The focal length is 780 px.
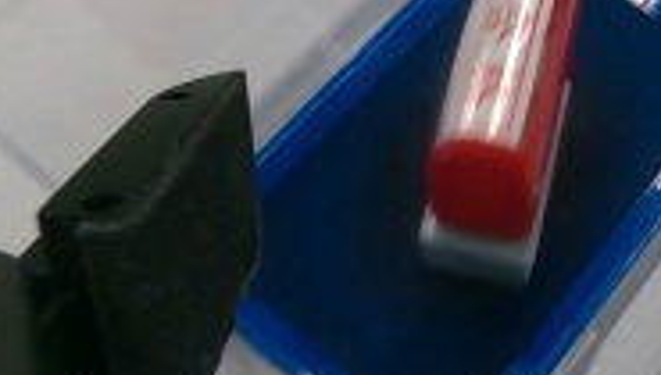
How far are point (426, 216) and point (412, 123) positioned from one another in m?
0.034

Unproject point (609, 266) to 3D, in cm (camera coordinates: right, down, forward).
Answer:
(6.0, 1.7, 16.0)

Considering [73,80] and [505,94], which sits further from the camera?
[73,80]

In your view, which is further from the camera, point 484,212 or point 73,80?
point 73,80

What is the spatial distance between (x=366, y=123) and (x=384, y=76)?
0.013m

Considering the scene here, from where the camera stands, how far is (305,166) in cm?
18.2

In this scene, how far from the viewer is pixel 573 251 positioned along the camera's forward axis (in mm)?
164

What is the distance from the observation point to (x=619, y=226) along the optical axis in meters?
0.164

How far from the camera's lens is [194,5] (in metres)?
0.223

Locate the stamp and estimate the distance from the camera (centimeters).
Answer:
(505,101), 13.0 centimeters

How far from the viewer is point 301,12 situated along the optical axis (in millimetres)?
217

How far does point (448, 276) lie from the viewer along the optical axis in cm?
16.6

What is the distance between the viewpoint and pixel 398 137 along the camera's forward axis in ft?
0.596

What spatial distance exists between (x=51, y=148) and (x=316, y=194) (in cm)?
7.5

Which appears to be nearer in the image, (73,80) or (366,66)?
(366,66)

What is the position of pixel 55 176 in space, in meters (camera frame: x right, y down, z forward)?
(-0.068, -0.003, 0.208)

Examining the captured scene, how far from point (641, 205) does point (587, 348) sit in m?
0.035

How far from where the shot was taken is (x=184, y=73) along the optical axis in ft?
0.705
